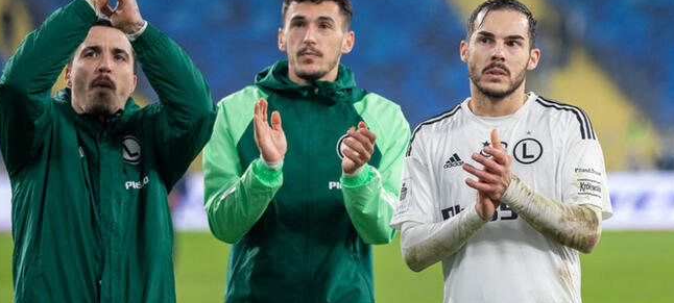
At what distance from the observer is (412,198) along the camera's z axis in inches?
282

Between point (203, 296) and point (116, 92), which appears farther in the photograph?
point (203, 296)

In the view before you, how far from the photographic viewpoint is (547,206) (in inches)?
259

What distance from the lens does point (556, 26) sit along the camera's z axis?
195ft

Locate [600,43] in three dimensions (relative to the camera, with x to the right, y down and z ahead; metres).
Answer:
(7.35, -3.03, 59.24)

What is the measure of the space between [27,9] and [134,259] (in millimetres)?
54478

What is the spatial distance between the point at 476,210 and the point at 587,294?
719 inches

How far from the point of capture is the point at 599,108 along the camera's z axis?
190 ft

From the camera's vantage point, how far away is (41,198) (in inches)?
270

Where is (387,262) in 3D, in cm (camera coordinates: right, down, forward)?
(75, 165, 3141)

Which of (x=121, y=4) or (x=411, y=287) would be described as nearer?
(x=121, y=4)

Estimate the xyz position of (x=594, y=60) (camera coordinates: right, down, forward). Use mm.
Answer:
(7121, -2513, 58800)

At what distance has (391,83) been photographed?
57.7 m

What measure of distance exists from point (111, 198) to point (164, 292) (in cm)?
35

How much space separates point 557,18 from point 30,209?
53.7 metres

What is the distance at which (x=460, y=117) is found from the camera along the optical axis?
7.35 m

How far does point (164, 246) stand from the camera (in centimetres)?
696

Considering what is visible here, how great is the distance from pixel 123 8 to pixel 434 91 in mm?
50301

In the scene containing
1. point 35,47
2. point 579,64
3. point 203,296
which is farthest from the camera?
point 579,64

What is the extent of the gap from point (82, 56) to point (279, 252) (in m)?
1.35

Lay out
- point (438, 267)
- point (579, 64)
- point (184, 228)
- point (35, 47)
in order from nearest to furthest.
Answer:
1. point (35, 47)
2. point (438, 267)
3. point (184, 228)
4. point (579, 64)

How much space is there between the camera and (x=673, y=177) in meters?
39.2
